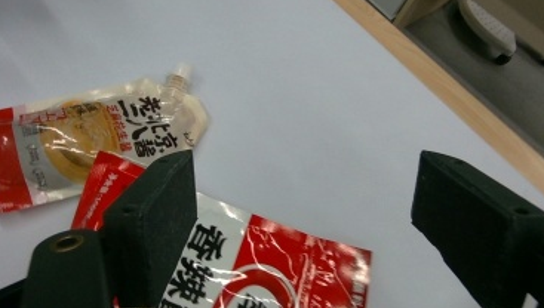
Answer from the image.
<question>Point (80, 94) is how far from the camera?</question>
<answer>0.28 meters.</answer>
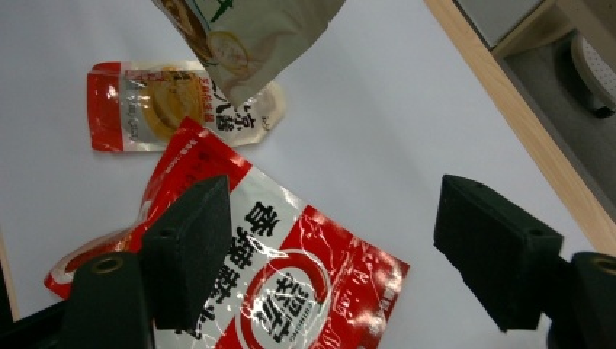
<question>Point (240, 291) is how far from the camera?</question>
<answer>0.23 meters.</answer>
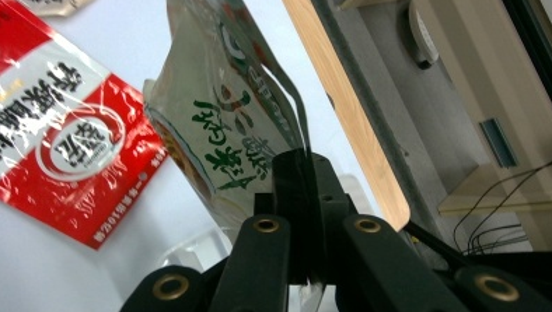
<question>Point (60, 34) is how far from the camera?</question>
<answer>0.30 meters.</answer>
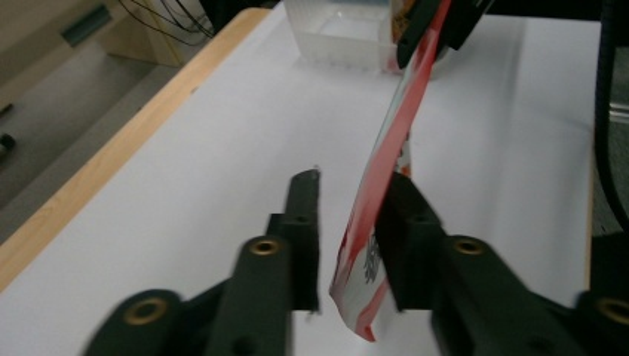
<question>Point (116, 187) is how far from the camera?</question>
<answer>0.39 meters.</answer>
